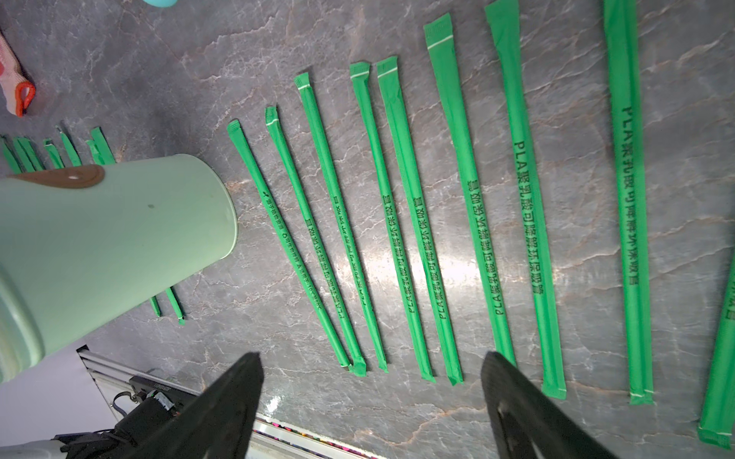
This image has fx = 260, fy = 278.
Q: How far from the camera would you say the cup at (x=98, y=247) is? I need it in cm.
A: 16.0
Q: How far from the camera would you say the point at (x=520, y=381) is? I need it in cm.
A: 7.3
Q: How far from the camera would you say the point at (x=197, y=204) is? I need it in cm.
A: 21.7
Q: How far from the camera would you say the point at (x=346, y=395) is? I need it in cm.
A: 27.3
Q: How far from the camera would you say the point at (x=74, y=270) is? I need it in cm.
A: 15.0
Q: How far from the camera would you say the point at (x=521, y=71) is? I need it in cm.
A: 13.4
